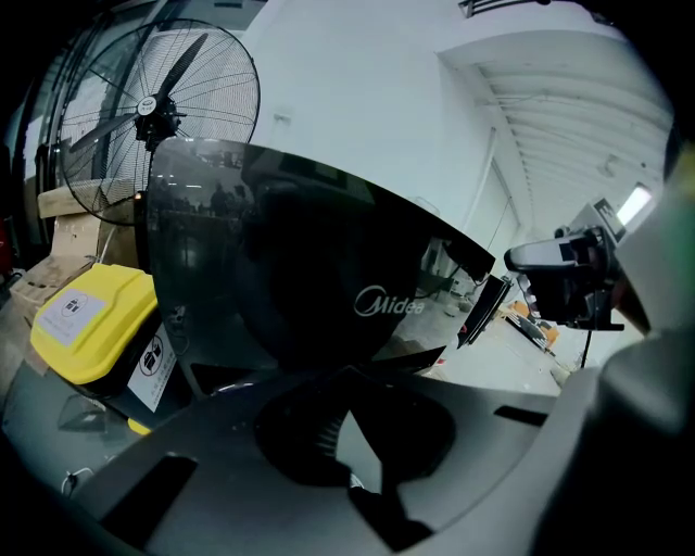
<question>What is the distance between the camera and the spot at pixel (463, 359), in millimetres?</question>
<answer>Close to 1504 mm.</answer>
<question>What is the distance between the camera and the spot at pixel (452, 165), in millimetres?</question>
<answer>Close to 1211 mm.</answer>
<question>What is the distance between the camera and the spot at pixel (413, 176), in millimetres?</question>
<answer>Close to 1116 mm.</answer>
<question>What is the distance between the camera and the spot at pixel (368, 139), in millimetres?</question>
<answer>Close to 859 mm.</answer>
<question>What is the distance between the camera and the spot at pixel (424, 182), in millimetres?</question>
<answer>Close to 1182 mm.</answer>
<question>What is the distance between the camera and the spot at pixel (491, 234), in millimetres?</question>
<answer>Close to 2310 mm.</answer>
